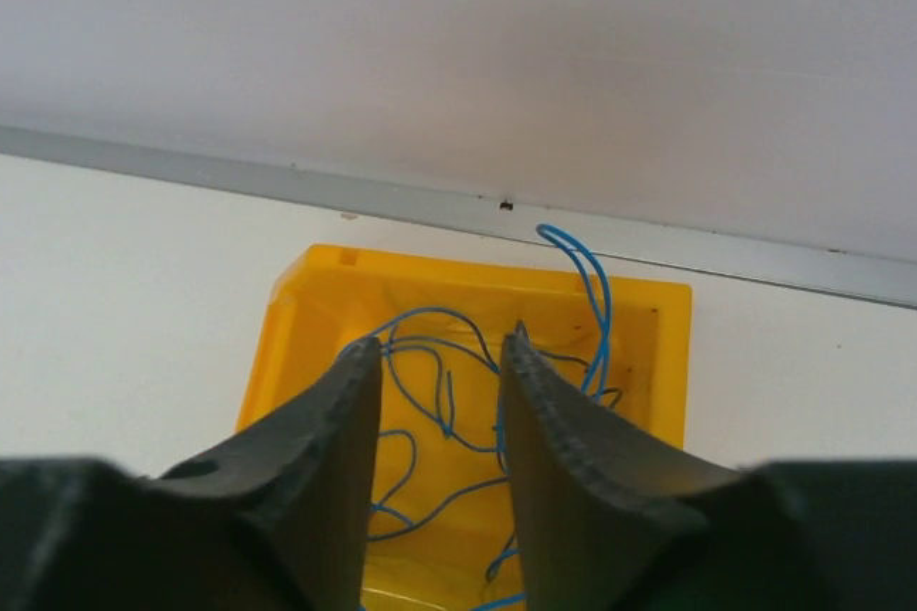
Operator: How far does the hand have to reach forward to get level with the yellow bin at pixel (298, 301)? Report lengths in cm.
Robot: 8.3
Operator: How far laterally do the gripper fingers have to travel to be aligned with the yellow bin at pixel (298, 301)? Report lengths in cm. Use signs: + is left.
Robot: 6.4
